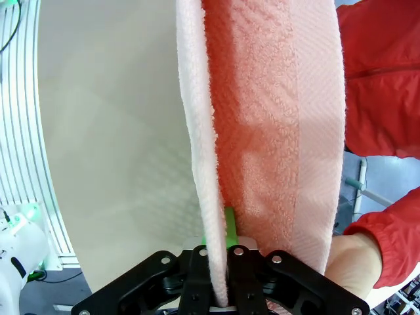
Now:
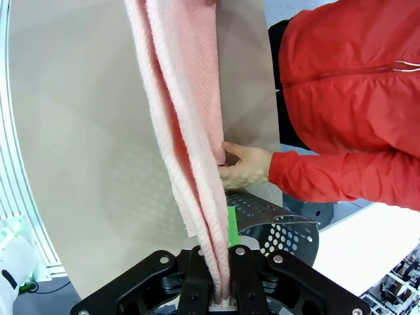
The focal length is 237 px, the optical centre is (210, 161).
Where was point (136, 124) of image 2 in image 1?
[171, 119]
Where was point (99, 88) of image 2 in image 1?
[134, 77]
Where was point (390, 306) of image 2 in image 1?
out of view
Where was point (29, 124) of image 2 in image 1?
[55, 109]
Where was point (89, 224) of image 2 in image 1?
[110, 219]
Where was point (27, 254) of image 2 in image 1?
[40, 242]
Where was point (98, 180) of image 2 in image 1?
[125, 174]
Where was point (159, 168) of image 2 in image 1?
[190, 167]
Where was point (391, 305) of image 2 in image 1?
out of view
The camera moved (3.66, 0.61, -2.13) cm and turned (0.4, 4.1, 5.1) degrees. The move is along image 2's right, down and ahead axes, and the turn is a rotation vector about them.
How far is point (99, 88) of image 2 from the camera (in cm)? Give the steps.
In image 1: (134, 77)
Lens distortion: too large to triangulate
Depth by eye ≈ 42.5 cm
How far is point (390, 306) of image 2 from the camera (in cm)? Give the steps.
In image 1: out of view, so can't triangulate
Depth by eye ≈ 243.2 cm
